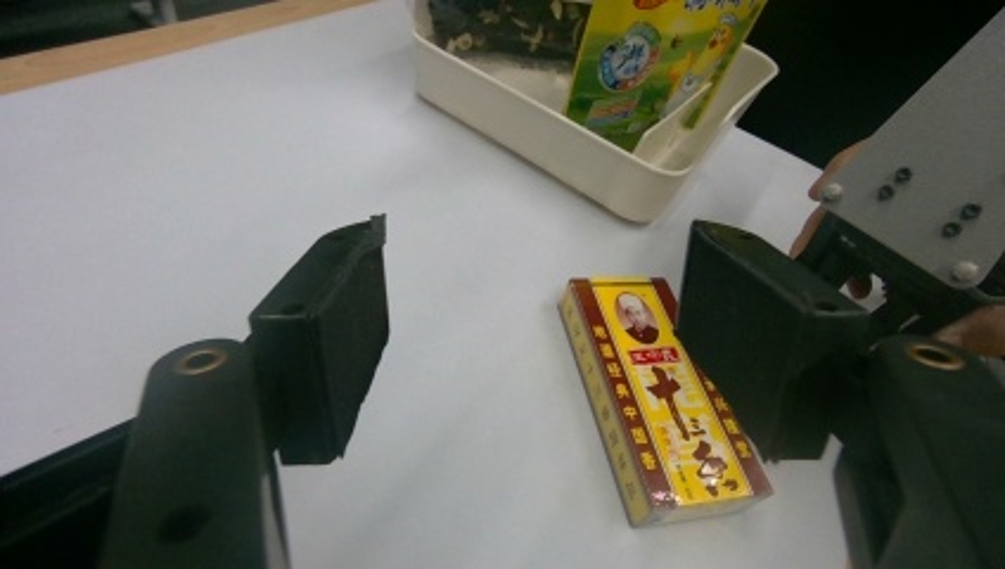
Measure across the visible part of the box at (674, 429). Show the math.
Real span ≈ 12.1 cm
Edge pixels: (622, 278), (704, 516)
Span in the image = sqrt((704 - 622)^2 + (516 - 278)^2) = 252 px
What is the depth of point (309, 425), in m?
0.079
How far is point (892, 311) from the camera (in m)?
0.213
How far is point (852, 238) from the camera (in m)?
0.218
